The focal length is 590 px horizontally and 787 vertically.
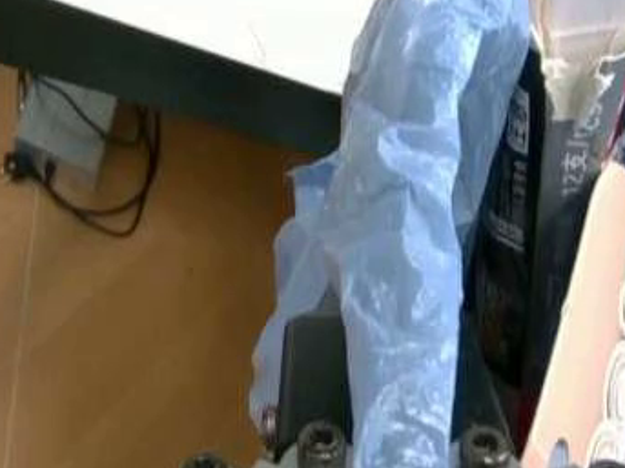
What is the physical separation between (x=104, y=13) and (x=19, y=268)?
2.645ft

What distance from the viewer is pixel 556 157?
0.135 m

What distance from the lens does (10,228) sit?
942 mm

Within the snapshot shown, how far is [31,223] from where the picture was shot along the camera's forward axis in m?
0.960

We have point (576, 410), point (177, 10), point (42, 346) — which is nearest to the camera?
point (576, 410)

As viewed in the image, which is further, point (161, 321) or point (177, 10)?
point (161, 321)

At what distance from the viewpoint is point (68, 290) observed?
942 millimetres

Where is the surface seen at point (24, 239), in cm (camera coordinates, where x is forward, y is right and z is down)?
(94.5, -45.6, 0.9)

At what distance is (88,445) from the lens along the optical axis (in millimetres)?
860

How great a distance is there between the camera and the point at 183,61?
0.236m

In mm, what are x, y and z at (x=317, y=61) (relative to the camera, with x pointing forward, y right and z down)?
(245, 3, -52)

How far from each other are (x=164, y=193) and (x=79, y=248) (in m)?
0.174

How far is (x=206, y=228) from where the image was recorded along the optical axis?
109.4 centimetres

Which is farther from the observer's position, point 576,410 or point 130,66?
point 130,66

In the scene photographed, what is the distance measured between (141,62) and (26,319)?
0.770 meters

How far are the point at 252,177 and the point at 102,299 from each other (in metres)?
0.353

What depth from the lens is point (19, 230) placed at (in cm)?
94.8

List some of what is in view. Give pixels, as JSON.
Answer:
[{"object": "trash bin", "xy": [425, 224]}]
